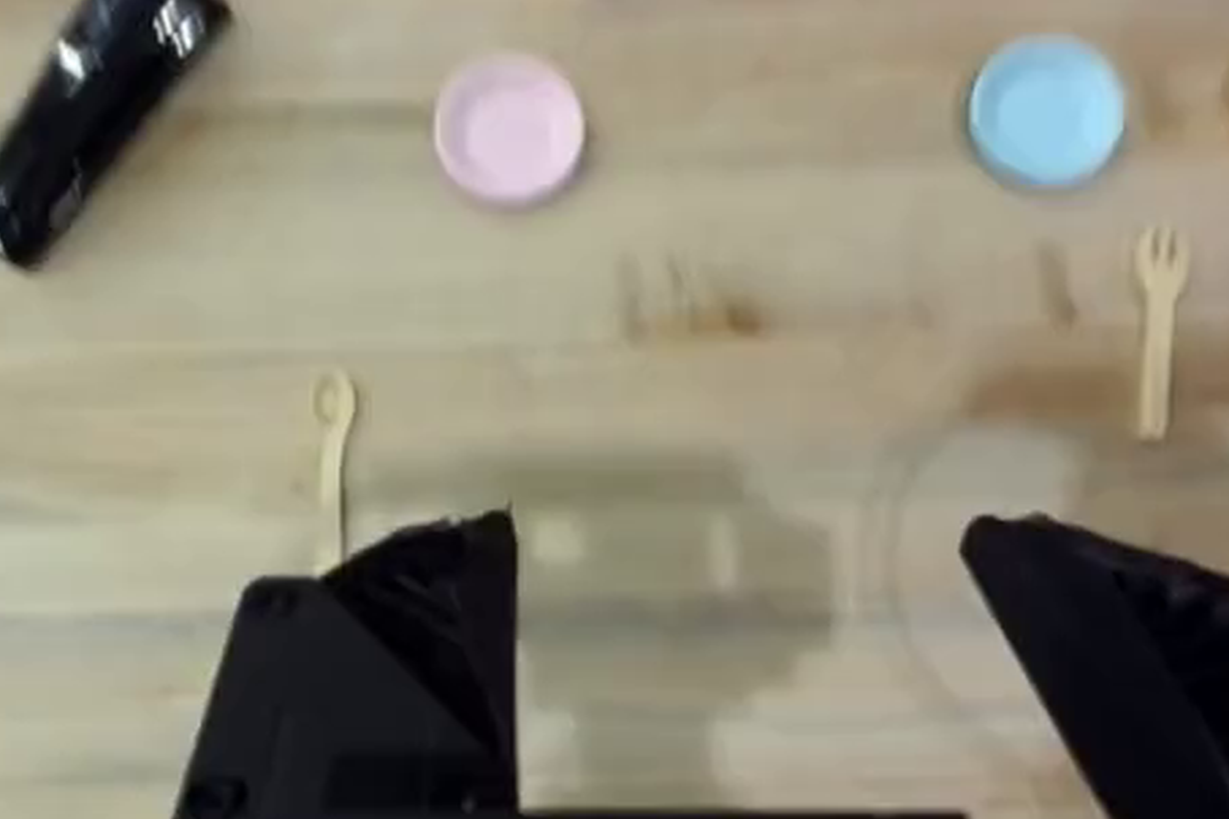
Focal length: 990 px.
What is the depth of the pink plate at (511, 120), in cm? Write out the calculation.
True span ≈ 8.1 cm
Edge pixels: (510, 55), (510, 204)
Apparent span = 204 − 55 = 149 px
Depth = focal length × true span ÷ apparent span = 990 × 8.1 ÷ 149 = 53.8 cm
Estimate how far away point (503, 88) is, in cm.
52.9
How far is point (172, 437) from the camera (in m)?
0.53
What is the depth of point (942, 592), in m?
0.51
